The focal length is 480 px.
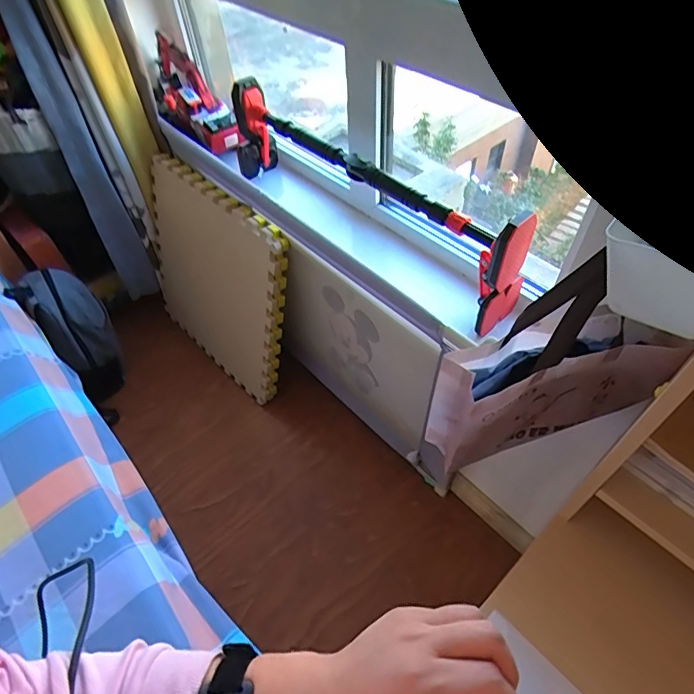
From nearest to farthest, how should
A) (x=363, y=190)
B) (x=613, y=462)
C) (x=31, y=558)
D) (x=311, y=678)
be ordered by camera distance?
(x=311, y=678)
(x=613, y=462)
(x=31, y=558)
(x=363, y=190)

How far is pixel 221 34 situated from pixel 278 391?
1.131m

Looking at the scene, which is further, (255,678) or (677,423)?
(677,423)

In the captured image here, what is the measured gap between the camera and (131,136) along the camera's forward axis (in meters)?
1.431

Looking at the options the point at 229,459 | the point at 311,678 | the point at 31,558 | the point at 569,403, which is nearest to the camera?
the point at 311,678

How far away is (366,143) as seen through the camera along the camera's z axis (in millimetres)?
1046

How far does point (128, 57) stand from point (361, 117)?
2.580 ft

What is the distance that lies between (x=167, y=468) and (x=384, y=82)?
3.994 ft

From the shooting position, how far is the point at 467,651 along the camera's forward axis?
0.279 metres

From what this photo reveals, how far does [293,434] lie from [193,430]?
33.3 centimetres

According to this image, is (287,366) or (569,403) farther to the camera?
(287,366)

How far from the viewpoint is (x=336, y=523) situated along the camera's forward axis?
1339 millimetres

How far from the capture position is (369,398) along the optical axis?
1.331m

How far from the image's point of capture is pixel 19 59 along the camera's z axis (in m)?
1.153

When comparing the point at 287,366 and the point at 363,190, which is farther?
the point at 287,366

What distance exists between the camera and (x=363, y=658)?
0.294m

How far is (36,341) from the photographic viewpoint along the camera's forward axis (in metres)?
1.194

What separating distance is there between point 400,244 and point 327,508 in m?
0.741

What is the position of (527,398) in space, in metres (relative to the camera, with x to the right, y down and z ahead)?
(0.221, 0.063, 0.584)

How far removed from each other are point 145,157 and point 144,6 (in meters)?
0.395

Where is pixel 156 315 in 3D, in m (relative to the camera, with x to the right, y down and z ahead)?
(-0.729, -0.122, 1.830)

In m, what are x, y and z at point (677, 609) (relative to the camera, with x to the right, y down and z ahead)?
(0.409, 0.324, 0.590)

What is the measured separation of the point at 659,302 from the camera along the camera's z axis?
15.71 inches
